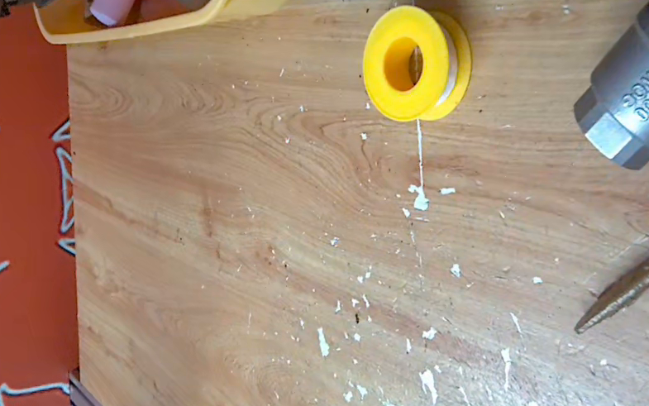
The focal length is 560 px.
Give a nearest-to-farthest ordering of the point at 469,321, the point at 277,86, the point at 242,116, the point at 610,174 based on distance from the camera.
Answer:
the point at 610,174 < the point at 469,321 < the point at 277,86 < the point at 242,116

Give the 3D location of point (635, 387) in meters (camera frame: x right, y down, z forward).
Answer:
(0.146, 0.080, 0.248)

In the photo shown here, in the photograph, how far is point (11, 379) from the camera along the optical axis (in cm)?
79.8

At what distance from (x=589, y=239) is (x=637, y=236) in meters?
0.022

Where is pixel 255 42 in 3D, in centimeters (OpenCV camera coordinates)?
(-5.2, -11.7, 43.9)

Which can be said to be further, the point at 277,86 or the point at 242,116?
the point at 242,116

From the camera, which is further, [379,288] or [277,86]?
[277,86]

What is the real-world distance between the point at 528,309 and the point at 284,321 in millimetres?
215

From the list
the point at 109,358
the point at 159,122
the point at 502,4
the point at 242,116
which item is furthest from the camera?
the point at 109,358

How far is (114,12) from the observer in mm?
451

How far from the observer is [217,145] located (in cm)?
49.5

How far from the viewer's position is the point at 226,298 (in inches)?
19.95

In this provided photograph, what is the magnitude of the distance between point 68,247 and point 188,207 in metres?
0.363

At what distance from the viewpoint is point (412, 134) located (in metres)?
0.331

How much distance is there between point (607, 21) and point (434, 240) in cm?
14.6

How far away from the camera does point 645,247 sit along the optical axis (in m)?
0.239

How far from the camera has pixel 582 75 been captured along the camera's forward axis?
0.250 metres

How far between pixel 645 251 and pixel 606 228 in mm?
19

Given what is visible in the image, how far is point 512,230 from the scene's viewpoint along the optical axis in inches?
11.33

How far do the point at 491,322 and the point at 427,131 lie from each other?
0.355ft

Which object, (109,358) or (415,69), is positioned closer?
(415,69)

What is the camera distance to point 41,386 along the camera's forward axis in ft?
2.711

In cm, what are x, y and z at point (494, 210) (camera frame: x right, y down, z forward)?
(9.4, 0.4, 29.4)
